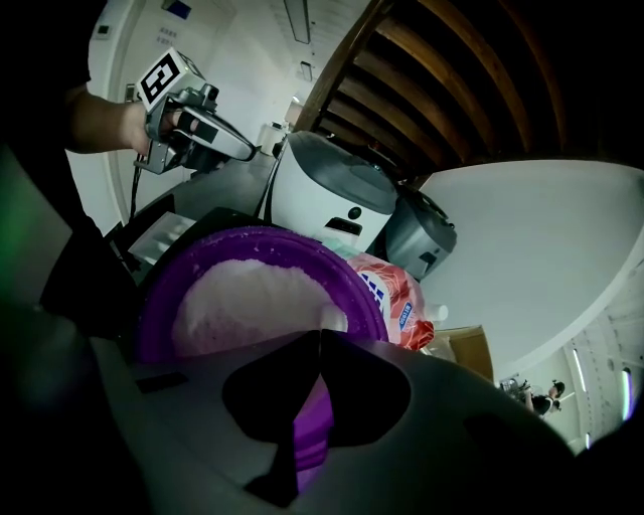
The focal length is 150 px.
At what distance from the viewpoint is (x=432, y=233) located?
2.470ft

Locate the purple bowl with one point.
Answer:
[172, 293]

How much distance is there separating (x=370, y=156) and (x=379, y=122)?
1101 millimetres

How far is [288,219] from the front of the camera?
21.62 inches

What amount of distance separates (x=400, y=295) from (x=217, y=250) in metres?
0.238

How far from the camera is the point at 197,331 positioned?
9.1cm

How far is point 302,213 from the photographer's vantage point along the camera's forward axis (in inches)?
20.60

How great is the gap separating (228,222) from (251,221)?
56mm

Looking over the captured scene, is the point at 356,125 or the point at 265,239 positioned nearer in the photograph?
the point at 265,239

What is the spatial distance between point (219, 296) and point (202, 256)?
0.037 meters

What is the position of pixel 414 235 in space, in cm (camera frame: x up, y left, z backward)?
(12.0, -55.6, -80.7)

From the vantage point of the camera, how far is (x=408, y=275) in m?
0.209

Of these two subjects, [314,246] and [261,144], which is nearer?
[314,246]

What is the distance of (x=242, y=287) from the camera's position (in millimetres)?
131

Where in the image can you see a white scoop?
(332,319)

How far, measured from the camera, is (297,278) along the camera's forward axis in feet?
0.553

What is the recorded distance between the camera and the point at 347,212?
0.530m

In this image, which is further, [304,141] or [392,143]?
[392,143]

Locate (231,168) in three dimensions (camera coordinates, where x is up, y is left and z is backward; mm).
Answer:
(1539, 1539, -2221)
